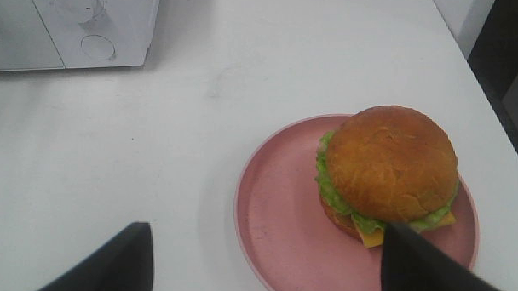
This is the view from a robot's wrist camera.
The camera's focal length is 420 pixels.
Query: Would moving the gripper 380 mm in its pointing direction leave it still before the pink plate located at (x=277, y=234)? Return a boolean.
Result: false
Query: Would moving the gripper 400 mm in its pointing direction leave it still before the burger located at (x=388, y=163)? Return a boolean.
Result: false
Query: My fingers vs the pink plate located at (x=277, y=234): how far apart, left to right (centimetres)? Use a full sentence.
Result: The lateral move that lines the hand up with the pink plate located at (x=277, y=234) is 1.2 cm to the right.
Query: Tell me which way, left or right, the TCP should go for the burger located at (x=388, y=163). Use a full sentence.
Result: The lateral correction needed for the burger located at (x=388, y=163) is to the right.
